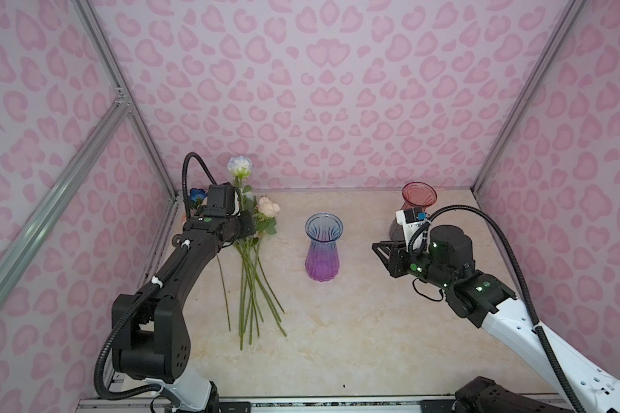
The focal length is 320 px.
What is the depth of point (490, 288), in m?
0.541
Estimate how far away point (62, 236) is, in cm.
73.8
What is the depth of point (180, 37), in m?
0.856
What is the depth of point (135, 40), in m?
0.851
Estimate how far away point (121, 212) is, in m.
0.961
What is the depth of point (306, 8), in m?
0.811
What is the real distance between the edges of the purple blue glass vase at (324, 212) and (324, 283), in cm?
23.9
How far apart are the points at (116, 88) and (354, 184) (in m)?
0.846
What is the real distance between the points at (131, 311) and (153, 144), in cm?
81.0
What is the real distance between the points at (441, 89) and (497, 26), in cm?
19.6
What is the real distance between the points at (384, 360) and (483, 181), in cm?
78.3
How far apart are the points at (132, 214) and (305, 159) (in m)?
0.608
